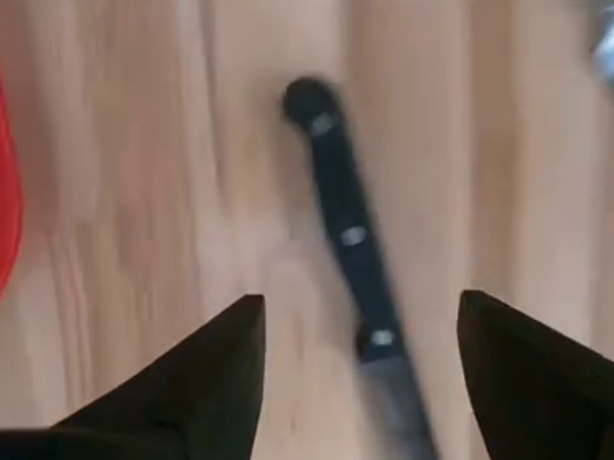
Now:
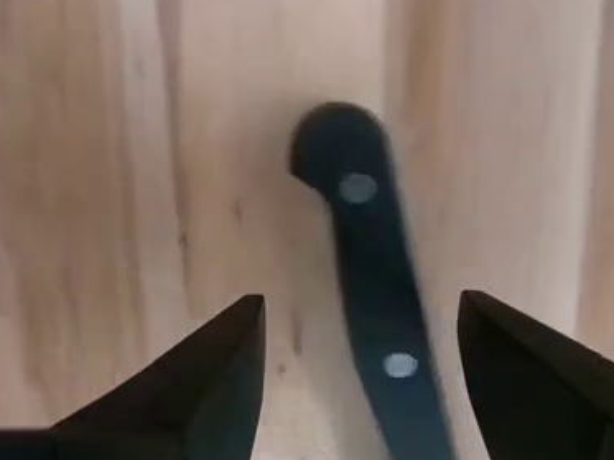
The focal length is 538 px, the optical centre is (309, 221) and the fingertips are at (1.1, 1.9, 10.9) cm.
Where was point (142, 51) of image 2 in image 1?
[191, 46]
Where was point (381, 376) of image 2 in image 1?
[343, 246]
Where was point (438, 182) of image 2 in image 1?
[374, 124]
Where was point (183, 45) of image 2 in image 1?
[216, 42]
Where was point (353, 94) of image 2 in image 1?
[321, 70]
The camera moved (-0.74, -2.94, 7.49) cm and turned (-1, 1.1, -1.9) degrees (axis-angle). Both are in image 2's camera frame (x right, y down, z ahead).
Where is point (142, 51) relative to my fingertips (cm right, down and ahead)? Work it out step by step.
Same point in image 1: (191, 46)
Lens distortion: small
Without the rotation = (191, 46) rotated by (1, -1.1, 1.9) degrees = (185, 31)
Disparity in x = 185 - 142 = 43 px
Pixels from centre = 185 - 309 = -124 px
Depth = (focal length · move right - pixels from centre · move ahead) / disparity = (538 · (-0.74) - (-124) · 7.49) / 43 = (-398.12 - (-928.76)) / 43 = 530.64 / 43 = 12.3 cm
Right of the camera = (x - centre x) · depth / focal length = (142 - 309) · 12.3 / 538 = -3.8 cm
Down from the camera = (y - centre y) · depth / focal length = (51 - 221) · 12.3 / 538 = -3.9 cm
Offset = (right, down, depth) - fingertips = (-3.8, -3.9, 12.3) - (1.1, 1.9, 10.9) = (-4.9, -5.8, 1.4) cm
Would closing now pinch that exact spot? no
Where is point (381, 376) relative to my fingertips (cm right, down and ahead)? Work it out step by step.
Same point in image 1: (343, 246)
Lens distortion: small
Without the rotation = (343, 246) rotated by (1, -1.1, 1.9) degrees = (332, 238)
Disparity in y = 238 - 376 = -138 px
Pixels from centre = 238 - 221 = 17 px
Depth = (focal length · move down - pixels from centre · move ahead) / disparity = (538 · (-2.94) - 17 · 7.49) / (-138) = (-1581.72 - 127.33) / (-138) = -1709.05 / (-138) = 12.4 cm
Right of the camera = (x - centre x) · depth / focal length = (381 - 309) · 12.4 / 538 = 1.7 cm
Down from the camera = (y - centre y) · depth / focal length = (376 - 221) · 12.4 / 538 = 3.6 cm
Offset = (right, down, depth) - fingertips = (1.7, 3.6, 12.4) - (1.1, 1.9, 10.9) = (0.6, 1.7, 1.5) cm
Would closing now pinch that exact spot? no
